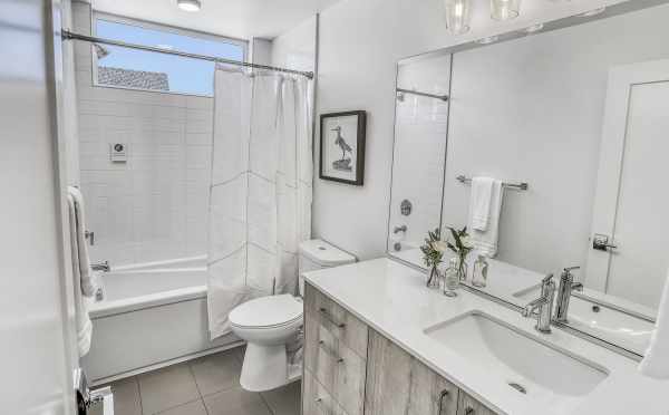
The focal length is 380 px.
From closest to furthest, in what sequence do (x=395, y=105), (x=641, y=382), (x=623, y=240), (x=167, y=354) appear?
(x=641, y=382) → (x=623, y=240) → (x=395, y=105) → (x=167, y=354)

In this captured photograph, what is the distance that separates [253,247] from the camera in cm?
265

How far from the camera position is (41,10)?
494mm

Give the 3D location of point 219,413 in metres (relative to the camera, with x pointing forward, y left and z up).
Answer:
(2.11, 0.65, -1.15)

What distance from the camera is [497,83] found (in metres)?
1.55

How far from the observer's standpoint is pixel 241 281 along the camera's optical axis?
8.69 feet

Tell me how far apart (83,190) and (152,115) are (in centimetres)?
80

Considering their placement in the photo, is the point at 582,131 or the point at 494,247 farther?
the point at 494,247

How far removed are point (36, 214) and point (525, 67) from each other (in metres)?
1.58

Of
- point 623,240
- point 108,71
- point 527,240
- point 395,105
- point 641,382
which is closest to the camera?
point 641,382

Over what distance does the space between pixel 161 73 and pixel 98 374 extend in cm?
233

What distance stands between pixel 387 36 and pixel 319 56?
744mm

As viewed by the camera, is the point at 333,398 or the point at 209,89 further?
the point at 209,89

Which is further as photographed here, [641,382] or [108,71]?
[108,71]

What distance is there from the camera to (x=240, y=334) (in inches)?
85.5

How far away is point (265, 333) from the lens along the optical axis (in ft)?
6.97

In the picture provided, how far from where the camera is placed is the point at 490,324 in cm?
144

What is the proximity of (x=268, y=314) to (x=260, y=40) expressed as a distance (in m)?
2.43

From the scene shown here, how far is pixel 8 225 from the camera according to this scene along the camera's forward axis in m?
0.33

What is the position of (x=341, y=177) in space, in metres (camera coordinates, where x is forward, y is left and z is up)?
(2.53, -0.05, 0.20)

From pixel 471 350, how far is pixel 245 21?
278 cm

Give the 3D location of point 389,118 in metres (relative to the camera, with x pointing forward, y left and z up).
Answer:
(2.15, -0.32, 0.51)

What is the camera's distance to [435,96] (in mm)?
1846
